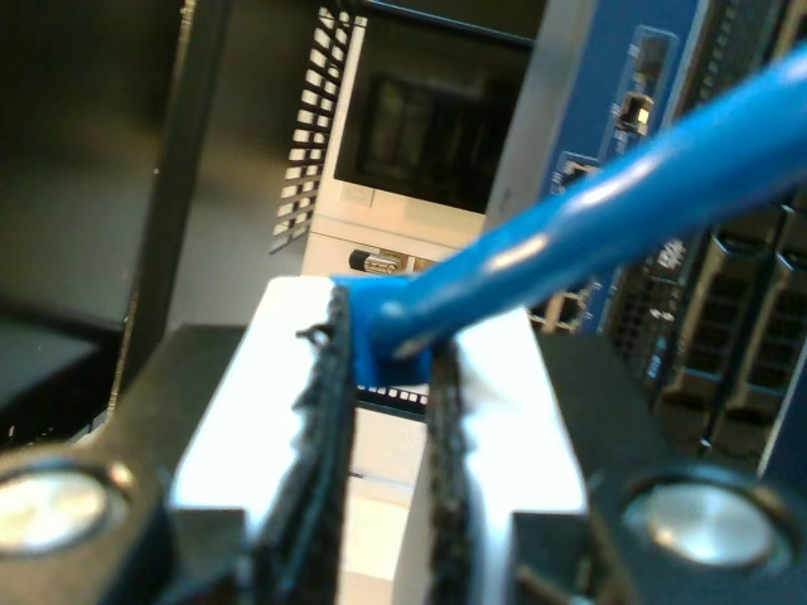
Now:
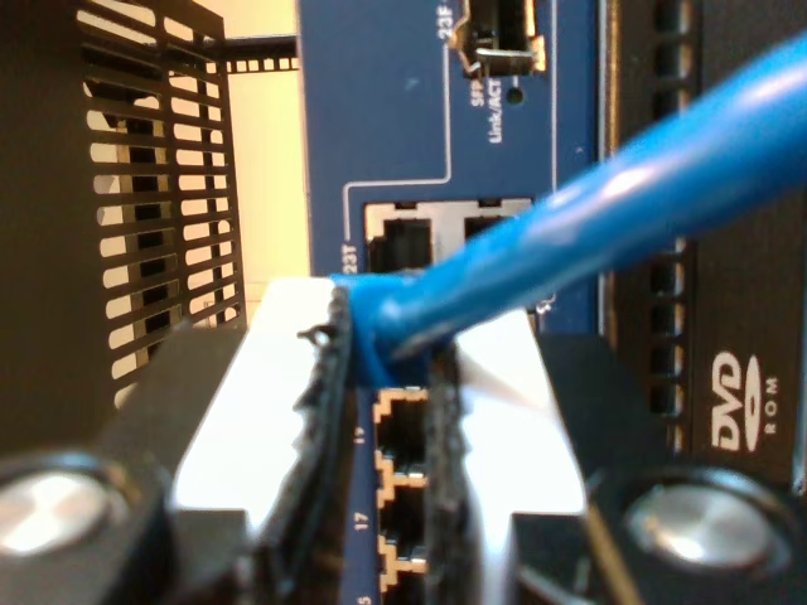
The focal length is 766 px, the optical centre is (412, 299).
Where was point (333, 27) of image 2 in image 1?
[582, 99]
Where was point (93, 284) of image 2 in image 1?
[287, 157]
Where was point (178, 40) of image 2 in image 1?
[341, 5]
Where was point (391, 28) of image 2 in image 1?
[601, 105]
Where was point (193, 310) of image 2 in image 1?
[304, 192]
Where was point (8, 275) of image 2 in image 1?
[271, 140]
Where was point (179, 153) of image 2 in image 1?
[325, 83]
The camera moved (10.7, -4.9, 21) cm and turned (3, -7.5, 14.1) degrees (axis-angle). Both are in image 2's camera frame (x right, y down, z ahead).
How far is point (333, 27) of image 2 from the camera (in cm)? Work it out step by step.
In image 1: (582, 99)
Lens distortion: small
Corrected for the turn = (582, 99) rotated by (-3, 7.5, -14.1) degrees = (636, 87)
Disparity in x = 636 - 333 = 303 px
Pixels from centre = 636 - 412 = 224 px
Depth = (focal length * move right - pixels from centre * move ahead) / disparity = (766 * 10.7 - 224 * 21) / 303 = (8196.2 - 4704) / 303 = 3492.2 / 303 = 11.5 cm
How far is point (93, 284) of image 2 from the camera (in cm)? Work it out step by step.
In image 1: (287, 157)
Lens distortion: small
Corrected for the turn = (287, 157) rotated by (-3, 7.5, -14.1) degrees = (363, 221)
Disparity in x = 363 - 93 = 270 px
Pixels from centre = 363 - 412 = -49 px
Depth = (focal length * move right - pixels from centre * move ahead) / disparity = (766 * 10.7 - (-49) * 21) / 270 = (8196.2 - (-1029)) / 270 = 9225.2 / 270 = 34.2 cm
